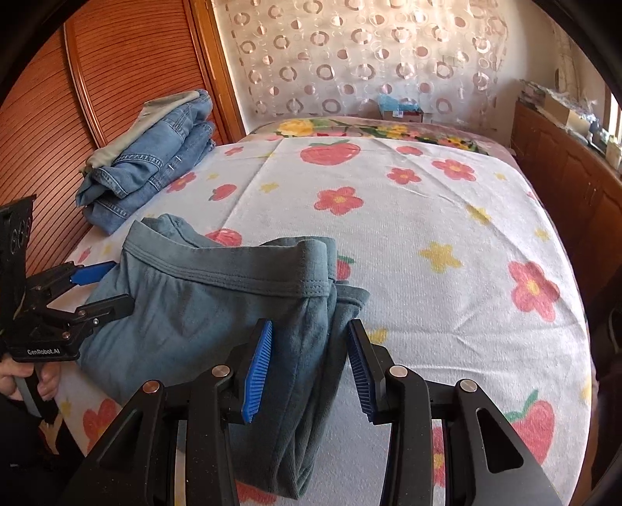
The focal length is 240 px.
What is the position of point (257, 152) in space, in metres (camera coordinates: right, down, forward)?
(-0.077, -0.171, 0.329)

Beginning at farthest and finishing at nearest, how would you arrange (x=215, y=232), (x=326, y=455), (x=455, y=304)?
1. (x=215, y=232)
2. (x=455, y=304)
3. (x=326, y=455)

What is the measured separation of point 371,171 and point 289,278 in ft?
0.578

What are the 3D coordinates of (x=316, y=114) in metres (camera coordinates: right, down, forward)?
(0.065, -1.307, 1.778)

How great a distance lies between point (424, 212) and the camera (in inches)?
7.32

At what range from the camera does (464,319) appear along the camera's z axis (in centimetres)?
12.0

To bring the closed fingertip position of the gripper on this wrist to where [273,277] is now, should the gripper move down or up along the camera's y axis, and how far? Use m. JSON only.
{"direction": "up", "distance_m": 0.031}

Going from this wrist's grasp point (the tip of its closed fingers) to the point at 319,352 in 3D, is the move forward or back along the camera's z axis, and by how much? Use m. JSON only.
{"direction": "back", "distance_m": 0.022}

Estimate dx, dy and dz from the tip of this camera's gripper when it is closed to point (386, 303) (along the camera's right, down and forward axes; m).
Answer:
(0.045, -0.014, 0.008)

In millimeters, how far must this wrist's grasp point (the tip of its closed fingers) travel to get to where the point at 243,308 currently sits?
40

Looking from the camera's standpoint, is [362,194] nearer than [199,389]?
No

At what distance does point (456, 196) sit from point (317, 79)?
1965 mm

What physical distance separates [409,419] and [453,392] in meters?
0.026

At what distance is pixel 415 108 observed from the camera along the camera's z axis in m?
1.393

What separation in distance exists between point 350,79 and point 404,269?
6.487 feet

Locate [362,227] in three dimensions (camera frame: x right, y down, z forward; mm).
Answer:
(42, -30, 184)

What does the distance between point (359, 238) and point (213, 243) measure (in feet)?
0.396

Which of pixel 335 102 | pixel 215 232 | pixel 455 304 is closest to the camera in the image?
pixel 455 304

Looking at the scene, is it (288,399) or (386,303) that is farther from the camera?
(386,303)

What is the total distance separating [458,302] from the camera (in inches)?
5.04

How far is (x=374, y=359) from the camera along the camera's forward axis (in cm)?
8.3

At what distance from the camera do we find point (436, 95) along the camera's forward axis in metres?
1.294

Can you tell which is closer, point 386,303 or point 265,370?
point 265,370

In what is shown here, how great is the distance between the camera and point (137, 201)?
0.280 meters

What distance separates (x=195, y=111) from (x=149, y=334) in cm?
37.2

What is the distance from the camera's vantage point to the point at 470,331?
0.376ft

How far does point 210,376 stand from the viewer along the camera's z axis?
7.2cm
